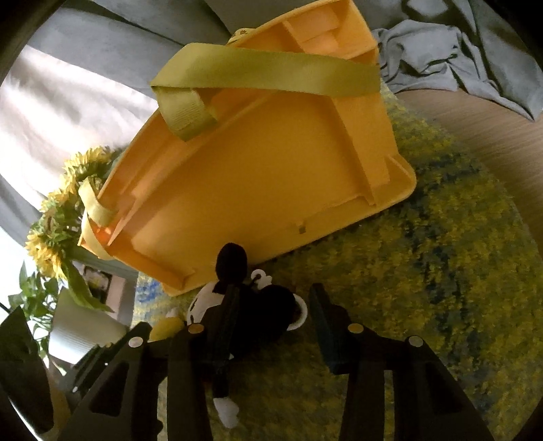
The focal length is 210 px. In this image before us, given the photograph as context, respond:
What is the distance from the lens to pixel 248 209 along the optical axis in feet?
0.474

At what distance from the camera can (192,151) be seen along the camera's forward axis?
0.305 ft

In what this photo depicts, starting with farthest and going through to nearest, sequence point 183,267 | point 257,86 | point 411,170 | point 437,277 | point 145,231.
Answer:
point 183,267
point 145,231
point 411,170
point 437,277
point 257,86

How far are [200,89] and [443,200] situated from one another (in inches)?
6.36

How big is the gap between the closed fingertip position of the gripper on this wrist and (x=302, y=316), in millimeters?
24

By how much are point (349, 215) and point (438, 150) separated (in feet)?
0.356

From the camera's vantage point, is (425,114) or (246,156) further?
(425,114)

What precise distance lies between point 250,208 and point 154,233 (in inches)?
3.32

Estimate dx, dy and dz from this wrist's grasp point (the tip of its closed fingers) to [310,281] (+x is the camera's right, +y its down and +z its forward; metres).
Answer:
(0.025, -0.002, 0.018)

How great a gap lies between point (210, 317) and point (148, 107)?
413 millimetres

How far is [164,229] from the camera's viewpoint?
0.151 m

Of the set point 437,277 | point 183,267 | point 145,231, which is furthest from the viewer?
point 183,267

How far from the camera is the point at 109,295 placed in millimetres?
487

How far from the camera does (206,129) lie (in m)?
0.081

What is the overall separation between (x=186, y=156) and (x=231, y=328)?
0.282 ft

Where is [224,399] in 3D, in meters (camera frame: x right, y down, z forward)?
(-0.034, 0.112, 0.105)

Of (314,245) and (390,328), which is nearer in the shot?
(390,328)

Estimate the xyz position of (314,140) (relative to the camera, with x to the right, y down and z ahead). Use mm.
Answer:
(22, -51, 105)

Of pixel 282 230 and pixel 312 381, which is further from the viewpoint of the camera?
pixel 282 230

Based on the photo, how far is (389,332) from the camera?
9.8cm

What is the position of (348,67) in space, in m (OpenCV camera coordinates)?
(0.030, -0.069, 0.063)

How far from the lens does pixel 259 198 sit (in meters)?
0.137

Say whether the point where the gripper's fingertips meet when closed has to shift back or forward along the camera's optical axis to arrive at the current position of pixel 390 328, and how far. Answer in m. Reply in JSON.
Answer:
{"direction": "back", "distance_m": 0.030}

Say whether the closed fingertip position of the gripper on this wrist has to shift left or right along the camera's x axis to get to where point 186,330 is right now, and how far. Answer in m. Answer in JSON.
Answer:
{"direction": "left", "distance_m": 0.037}

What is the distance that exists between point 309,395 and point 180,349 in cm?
9.2

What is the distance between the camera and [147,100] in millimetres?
291

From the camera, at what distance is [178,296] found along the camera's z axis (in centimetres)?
22.8
